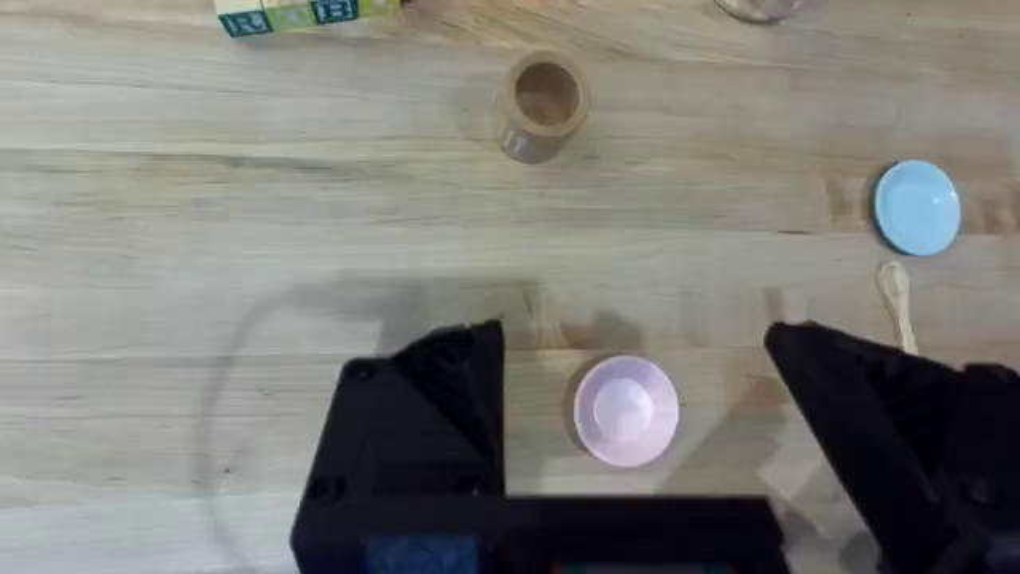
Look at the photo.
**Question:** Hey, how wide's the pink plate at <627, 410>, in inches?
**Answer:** Roughly 3.2 in.

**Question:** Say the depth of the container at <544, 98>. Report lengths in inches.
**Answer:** I'd estimate 16.4 in.

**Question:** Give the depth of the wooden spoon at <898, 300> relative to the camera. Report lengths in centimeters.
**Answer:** 47.5 cm.

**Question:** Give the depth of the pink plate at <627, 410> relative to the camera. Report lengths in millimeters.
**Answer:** I'd estimate 428 mm.

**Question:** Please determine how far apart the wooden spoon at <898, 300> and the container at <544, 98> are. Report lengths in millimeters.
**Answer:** ~333 mm

